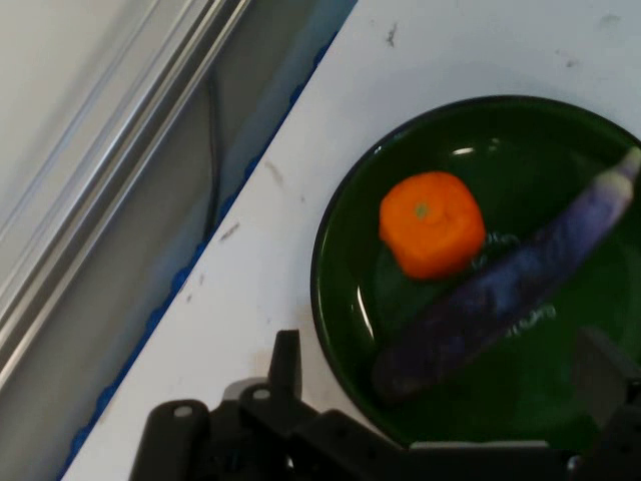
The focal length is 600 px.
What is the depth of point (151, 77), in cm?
48.7
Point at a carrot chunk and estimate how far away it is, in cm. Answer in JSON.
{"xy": [432, 222], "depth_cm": 35.0}
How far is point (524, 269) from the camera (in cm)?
34.5
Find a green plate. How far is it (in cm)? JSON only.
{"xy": [540, 150], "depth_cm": 38.4}
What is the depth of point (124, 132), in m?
0.483
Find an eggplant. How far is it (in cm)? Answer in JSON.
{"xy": [501, 291], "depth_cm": 34.3}
